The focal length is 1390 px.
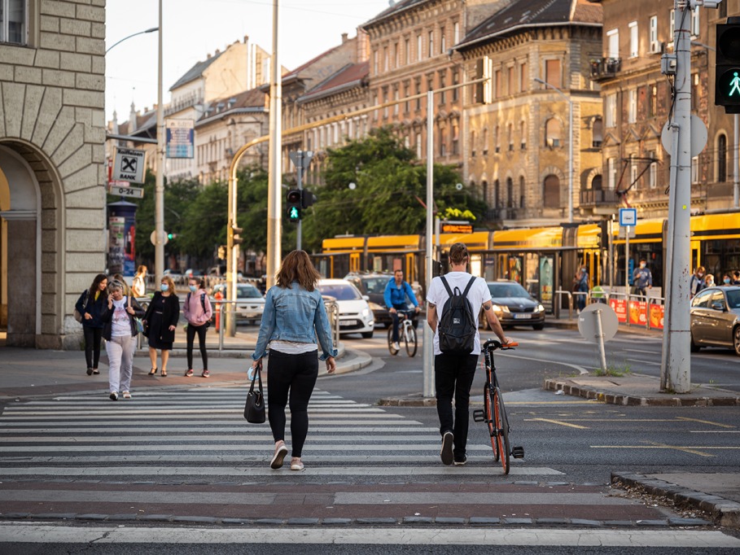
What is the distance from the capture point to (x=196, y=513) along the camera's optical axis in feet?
29.2

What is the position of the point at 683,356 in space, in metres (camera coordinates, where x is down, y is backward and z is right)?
(1.03, -17.98, 4.07)

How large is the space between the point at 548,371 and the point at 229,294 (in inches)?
482

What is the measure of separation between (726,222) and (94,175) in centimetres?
2020

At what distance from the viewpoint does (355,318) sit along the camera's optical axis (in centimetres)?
3791

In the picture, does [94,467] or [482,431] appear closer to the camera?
[94,467]

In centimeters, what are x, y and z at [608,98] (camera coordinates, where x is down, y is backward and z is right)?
(-968, -7500, 1291)

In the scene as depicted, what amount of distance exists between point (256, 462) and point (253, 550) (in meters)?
3.93

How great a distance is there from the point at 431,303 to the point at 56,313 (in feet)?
58.0

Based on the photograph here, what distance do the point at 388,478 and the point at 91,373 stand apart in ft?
41.4

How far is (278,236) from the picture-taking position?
28.9 m

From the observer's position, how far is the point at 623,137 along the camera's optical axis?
240 feet

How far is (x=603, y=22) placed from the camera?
73.9 m

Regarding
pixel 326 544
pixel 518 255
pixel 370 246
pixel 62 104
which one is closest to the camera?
pixel 326 544

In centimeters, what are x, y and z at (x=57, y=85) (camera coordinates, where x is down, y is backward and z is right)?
(-374, -2688, -607)

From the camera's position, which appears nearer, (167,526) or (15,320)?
(167,526)

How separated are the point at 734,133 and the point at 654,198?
8.99 metres

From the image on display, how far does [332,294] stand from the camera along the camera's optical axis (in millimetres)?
37844

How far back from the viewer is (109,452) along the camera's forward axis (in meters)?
12.4

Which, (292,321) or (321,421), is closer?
(292,321)

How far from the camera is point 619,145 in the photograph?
73.9 m

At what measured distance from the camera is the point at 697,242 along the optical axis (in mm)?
42341

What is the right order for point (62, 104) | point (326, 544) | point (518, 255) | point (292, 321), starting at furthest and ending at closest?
point (518, 255) → point (62, 104) → point (292, 321) → point (326, 544)
